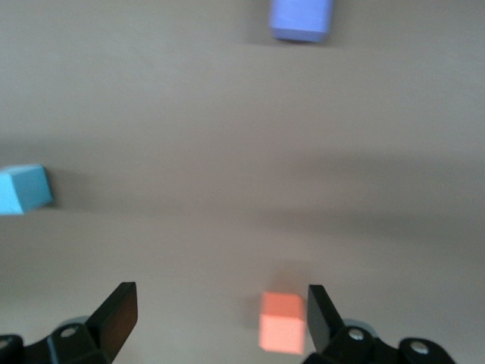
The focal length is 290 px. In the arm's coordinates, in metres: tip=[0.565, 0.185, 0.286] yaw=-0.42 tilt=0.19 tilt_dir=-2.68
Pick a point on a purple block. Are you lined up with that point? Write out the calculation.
Purple block: pixel (301, 20)
Going straight down, the gripper lands at: (257, 174)
Offset right in the image ~ 0.052 m
Offset up in the image ~ 0.190 m
Image right, in the arm's axes = (cos(yaw), sin(yaw)) = (cos(-0.42), sin(-0.42)) = (0.913, -0.408)
Image up, in the arm's axes = (-sin(yaw), cos(yaw)) = (0.408, 0.913)
Move = offset right * image right + offset up * image up = 0.052 * (0.913, -0.408) + 0.190 * (0.408, 0.913) = (0.125, 0.152) m
Goal = tip + move = (0.565, 0.185) + (0.125, 0.152) = (0.690, 0.337) m
Length of the move = sqrt(0.125**2 + 0.152**2) = 0.197 m
Lined up (within 0.02 m)? 0.197 >= 0.02, so no
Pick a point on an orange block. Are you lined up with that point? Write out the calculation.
Orange block: pixel (282, 322)
Going straight down, the gripper lands at: (257, 174)
Offset right in the image ~ 0.039 m
Offset up in the image ~ -0.217 m
Image right, in the arm's axes = (cos(yaw), sin(yaw)) = (cos(-0.42), sin(-0.42)) = (0.913, -0.408)
Image up, in the arm's axes = (-sin(yaw), cos(yaw)) = (0.408, 0.913)
Move = offset right * image right + offset up * image up = 0.039 * (0.913, -0.408) + (-0.217) * (0.408, 0.913) = (-0.053, -0.214) m
Goal = tip + move = (0.565, 0.185) + (-0.053, -0.214) = (0.512, -0.029) m
Length of the move = sqrt((-0.053)**2 + (-0.214)**2) = 0.220 m
Lined up (within 0.02 m)? 0.220 >= 0.02, so no
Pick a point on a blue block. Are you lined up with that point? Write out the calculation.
Blue block: pixel (24, 189)
Going straight down, the gripper lands at: (257, 174)
Offset right in the image ~ -0.345 m
Offset up in the image ~ -0.016 m
Image right, in the arm's axes = (cos(yaw), sin(yaw)) = (cos(-0.42), sin(-0.42)) = (0.913, -0.408)
Image up, in the arm's axes = (-sin(yaw), cos(yaw)) = (0.408, 0.913)
Move = offset right * image right + offset up * image up = -0.345 * (0.913, -0.408) + (-0.016) * (0.408, 0.913) = (-0.322, 0.126) m
Goal = tip + move = (0.565, 0.185) + (-0.322, 0.126) = (0.243, 0.311) m
Length of the move = sqrt((-0.322)**2 + 0.126**2) = 0.346 m
Lined up (within 0.02 m)? 0.346 >= 0.02, so no
